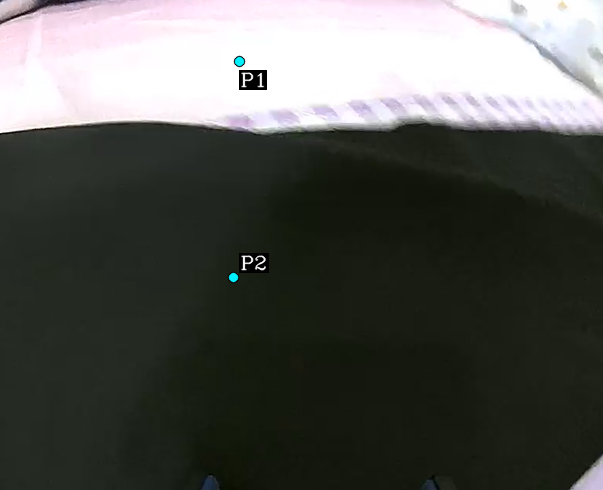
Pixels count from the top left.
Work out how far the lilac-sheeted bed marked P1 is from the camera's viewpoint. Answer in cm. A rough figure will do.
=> 30 centimeters
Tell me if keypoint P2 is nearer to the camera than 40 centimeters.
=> Yes
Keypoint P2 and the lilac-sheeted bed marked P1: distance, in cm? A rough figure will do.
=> 20 centimeters
